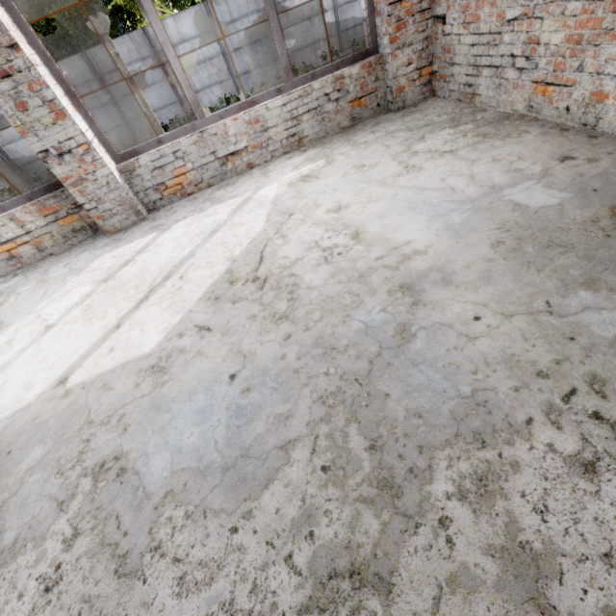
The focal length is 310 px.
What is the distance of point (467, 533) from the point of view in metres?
1.16

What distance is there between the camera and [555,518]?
112 centimetres

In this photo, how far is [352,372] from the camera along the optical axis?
1770mm

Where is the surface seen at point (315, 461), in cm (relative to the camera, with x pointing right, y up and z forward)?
(4, -75, 150)

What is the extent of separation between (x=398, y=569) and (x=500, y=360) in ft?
3.43

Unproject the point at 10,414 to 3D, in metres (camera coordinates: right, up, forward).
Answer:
(-2.30, -0.82, 2.37)

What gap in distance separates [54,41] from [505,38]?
70.2 ft

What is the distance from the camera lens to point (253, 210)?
3619 mm

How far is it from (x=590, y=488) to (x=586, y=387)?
1.44ft

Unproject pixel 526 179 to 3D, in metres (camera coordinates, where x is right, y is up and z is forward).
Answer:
(1.80, 1.06, 2.54)

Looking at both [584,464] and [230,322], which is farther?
[230,322]

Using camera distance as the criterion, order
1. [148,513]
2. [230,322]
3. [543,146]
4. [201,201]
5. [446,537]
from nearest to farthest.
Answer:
1. [446,537]
2. [148,513]
3. [230,322]
4. [543,146]
5. [201,201]

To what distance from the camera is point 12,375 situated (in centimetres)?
272

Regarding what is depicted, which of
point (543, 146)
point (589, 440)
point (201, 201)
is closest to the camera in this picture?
point (589, 440)

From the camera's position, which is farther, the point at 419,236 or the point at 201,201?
the point at 201,201

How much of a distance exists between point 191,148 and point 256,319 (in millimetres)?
3173

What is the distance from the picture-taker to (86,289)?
3.46 metres

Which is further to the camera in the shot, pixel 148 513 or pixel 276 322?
pixel 276 322

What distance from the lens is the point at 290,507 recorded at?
139cm

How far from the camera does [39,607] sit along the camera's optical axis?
55.2 inches

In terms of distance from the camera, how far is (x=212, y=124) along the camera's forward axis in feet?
13.7

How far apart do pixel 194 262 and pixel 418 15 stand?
4.14 metres

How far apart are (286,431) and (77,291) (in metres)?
3.22
